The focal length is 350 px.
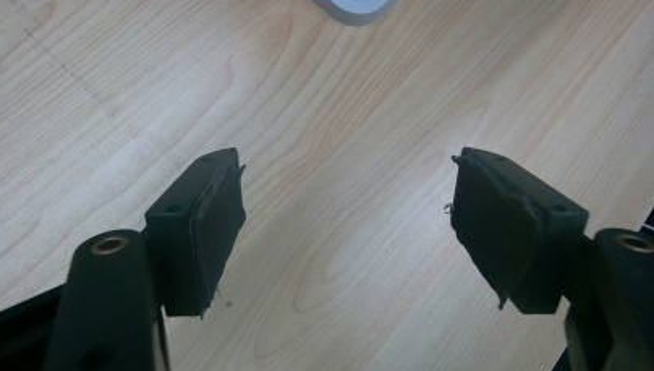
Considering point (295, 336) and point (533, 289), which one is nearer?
point (533, 289)

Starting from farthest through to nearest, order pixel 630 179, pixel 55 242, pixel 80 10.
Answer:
1. pixel 630 179
2. pixel 80 10
3. pixel 55 242

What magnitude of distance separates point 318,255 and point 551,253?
135 mm

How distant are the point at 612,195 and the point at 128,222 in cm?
29.4

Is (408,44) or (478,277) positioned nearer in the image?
(478,277)

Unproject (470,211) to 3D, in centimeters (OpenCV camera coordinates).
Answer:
(4.0, 0.7, 9.9)

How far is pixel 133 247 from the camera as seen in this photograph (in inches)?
2.80

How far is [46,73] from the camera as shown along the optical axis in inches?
7.71

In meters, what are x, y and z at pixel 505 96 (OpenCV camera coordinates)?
(0.118, -0.059, 0.230)

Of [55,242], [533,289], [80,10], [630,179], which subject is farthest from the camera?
[630,179]

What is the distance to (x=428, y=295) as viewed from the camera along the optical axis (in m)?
0.198

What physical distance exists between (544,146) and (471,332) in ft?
0.416

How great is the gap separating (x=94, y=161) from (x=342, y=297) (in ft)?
0.507

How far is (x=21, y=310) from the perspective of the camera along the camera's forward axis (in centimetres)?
6.2

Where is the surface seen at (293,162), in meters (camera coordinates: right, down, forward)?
(-0.019, -0.013, 0.204)

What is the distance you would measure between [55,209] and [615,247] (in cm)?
23.0

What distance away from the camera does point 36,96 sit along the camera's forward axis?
0.193 m

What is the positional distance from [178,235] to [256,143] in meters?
0.135

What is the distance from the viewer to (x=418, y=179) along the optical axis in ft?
0.693

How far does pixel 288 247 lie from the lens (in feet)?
0.637

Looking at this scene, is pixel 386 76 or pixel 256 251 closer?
pixel 256 251

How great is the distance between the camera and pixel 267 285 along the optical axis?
0.620 ft

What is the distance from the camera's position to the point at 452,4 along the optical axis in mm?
239
